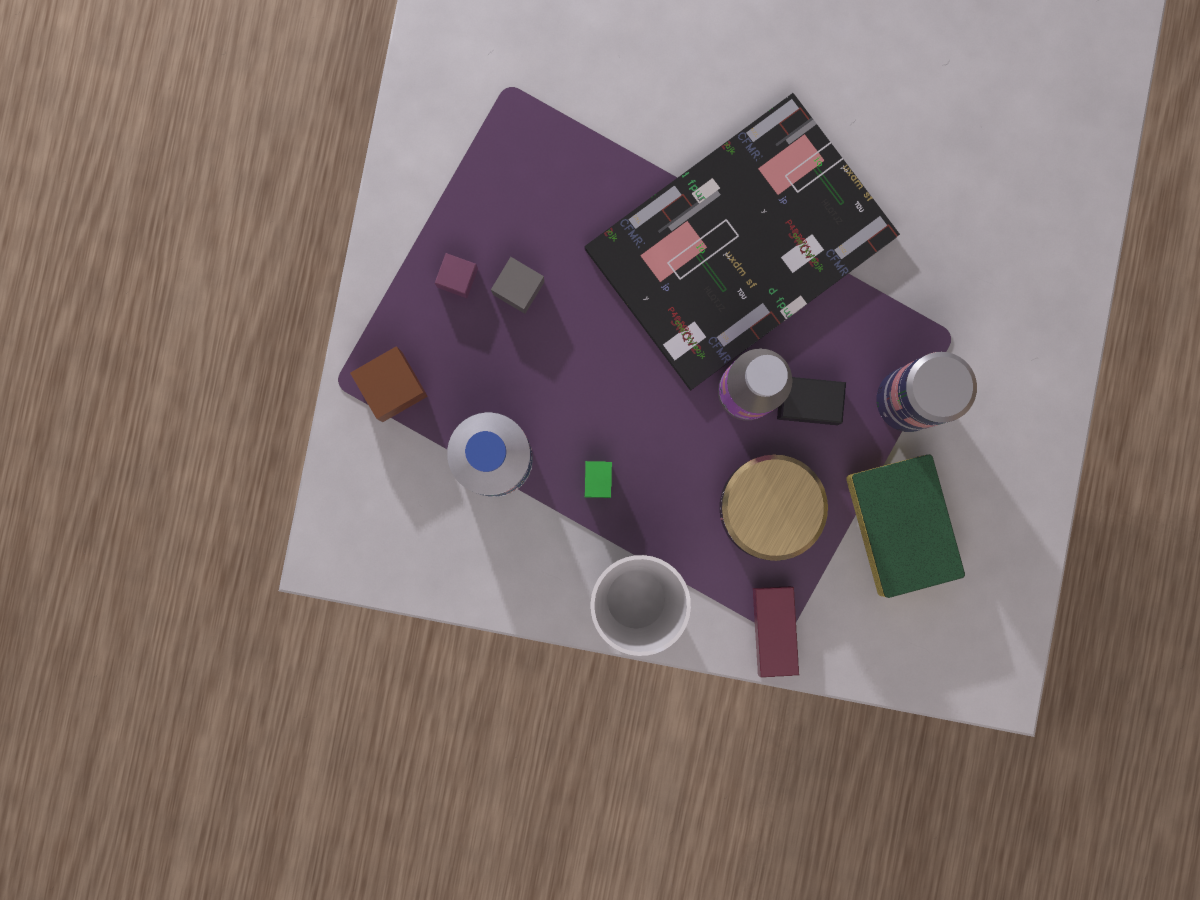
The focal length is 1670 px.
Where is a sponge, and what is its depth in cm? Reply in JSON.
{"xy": [905, 526], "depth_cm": 133.3}
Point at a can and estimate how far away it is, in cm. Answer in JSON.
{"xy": [773, 507], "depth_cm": 133.3}
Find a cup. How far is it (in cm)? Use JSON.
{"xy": [640, 605], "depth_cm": 136.1}
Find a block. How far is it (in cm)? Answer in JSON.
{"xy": [814, 402], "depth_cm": 134.2}
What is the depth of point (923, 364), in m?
1.240
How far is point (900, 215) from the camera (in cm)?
138.3
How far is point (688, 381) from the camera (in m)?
1.357
